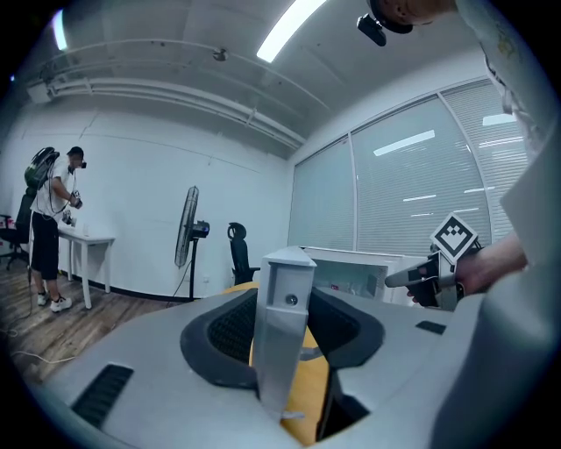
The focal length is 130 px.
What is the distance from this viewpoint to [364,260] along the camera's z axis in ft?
1.15

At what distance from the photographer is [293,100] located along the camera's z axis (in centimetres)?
189.9

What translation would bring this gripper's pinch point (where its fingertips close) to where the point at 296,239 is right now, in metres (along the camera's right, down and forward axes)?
(0.208, 0.178, 1.695)

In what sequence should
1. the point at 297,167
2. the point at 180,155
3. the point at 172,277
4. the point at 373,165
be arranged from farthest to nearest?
the point at 297,167
the point at 180,155
the point at 172,277
the point at 373,165

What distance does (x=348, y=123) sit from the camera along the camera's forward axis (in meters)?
1.32

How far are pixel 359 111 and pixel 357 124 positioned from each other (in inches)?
8.70

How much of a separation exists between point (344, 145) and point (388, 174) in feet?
2.32

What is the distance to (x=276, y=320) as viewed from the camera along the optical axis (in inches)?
3.79

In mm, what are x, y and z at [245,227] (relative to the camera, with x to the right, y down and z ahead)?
(-505, 65, 1866)

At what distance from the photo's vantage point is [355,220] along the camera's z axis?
3.732 feet

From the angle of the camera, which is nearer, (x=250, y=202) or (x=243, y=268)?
(x=243, y=268)

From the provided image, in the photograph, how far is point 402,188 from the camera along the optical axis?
0.82m

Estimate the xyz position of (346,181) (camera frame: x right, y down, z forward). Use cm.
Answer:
(69.5, -43.6, 129.0)

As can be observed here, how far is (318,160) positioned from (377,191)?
987 mm

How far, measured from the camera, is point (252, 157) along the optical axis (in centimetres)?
206.1

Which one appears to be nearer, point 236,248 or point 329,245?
point 236,248

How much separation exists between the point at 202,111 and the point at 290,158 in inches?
70.58

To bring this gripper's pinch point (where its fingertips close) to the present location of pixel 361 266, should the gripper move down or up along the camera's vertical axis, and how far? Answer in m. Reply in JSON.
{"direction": "down", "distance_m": 0.084}

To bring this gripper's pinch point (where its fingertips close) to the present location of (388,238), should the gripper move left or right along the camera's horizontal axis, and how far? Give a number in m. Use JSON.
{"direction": "right", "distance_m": 0.841}

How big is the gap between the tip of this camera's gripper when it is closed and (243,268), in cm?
110.6

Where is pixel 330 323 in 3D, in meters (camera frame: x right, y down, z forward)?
(0.034, 0.069, 0.075)

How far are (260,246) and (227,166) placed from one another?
132.3 cm

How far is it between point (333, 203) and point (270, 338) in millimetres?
1460

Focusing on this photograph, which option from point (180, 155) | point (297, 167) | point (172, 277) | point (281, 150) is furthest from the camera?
point (281, 150)

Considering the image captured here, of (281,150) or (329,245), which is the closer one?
(329,245)

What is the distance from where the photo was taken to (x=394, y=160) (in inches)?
34.43

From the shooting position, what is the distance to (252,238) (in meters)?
1.90
